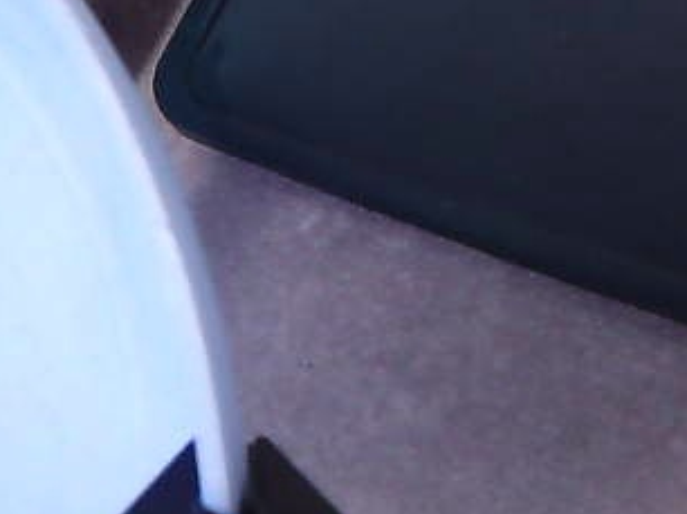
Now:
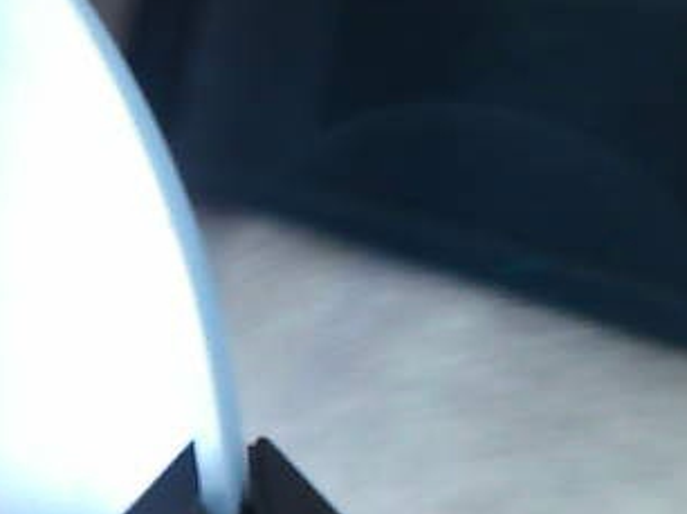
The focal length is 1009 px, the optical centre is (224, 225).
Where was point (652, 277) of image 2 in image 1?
[537, 224]
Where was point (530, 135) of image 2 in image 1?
[473, 134]
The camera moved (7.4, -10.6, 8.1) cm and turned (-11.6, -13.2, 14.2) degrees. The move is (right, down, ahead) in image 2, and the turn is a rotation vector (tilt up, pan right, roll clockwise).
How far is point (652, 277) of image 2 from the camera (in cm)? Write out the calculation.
Match in image 1: (537, 224)
Lens distortion: small
Corrected for the turn = (537, 224) rotated by (11.6, 13.2, -14.2) degrees = (791, -114)
Shift in y = -114 − 277 = -391 px
Pixels from centre = -114 − 225 = -339 px
Depth = (focal length × move down − pixels from centre × move ahead) ÷ shift = (1009 × (-10.6) − (-339) × 8.1) ÷ (-391) = (-10695.4 − (-2745.9)) ÷ (-391) = -7949.5 ÷ (-391) = 20.3 cm
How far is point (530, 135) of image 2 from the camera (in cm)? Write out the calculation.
Match in image 1: (473, 134)
Lens distortion: small
Corrected for the turn = (473, 134) rotated by (11.6, 13.2, -14.2) degrees = (694, -195)
Shift in y = -195 − 135 = -330 px
Pixels from centre = -195 − 225 = -420 px
Depth = (focal length × move down − pixels from centre × move ahead) ÷ shift = (1009 × (-10.6) − (-420) × 8.1) ÷ (-330) = (-10695.4 − (-3402)) ÷ (-330) = -7293.4 ÷ (-330) = 22.1 cm
